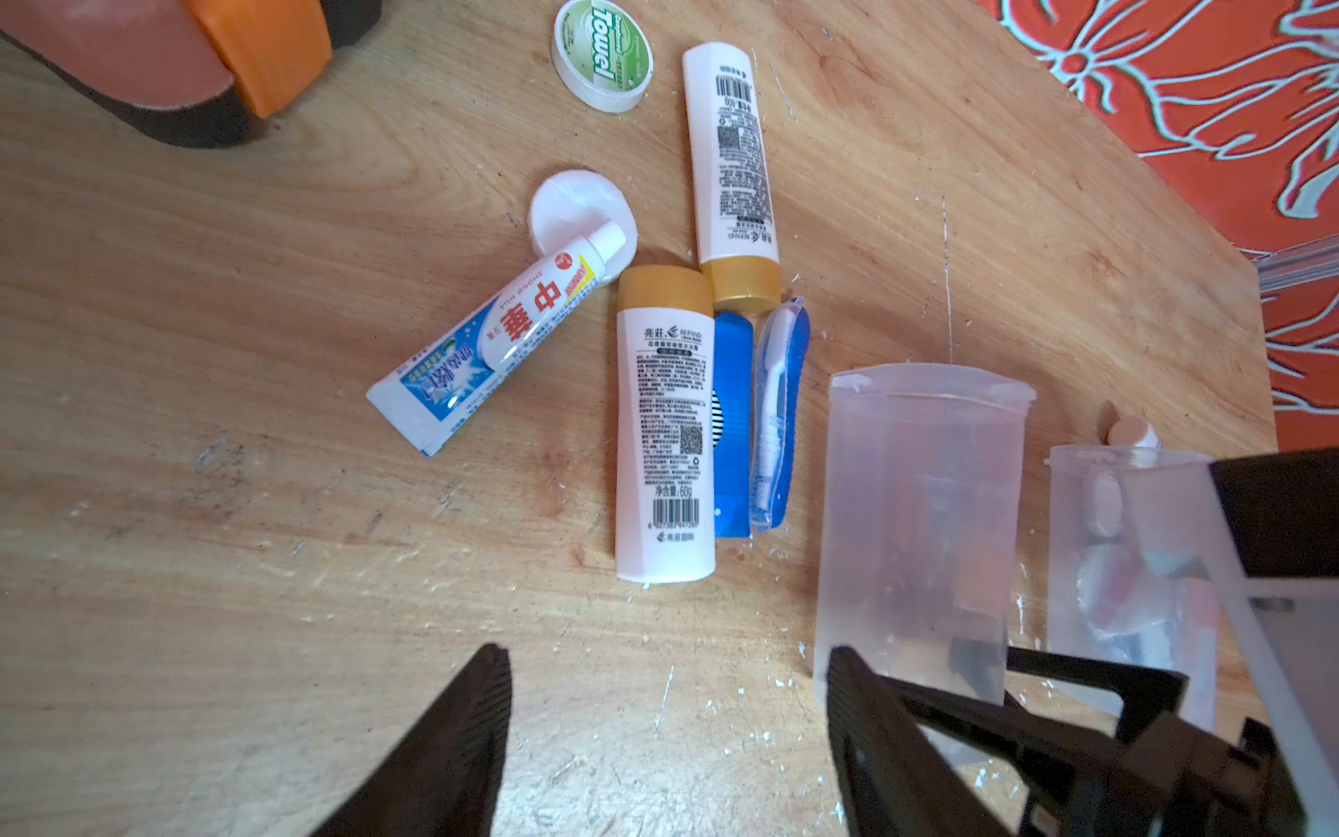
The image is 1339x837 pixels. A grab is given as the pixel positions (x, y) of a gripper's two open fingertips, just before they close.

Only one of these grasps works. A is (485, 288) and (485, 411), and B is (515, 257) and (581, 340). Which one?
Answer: B

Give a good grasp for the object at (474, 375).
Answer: [[472, 277], [551, 379]]

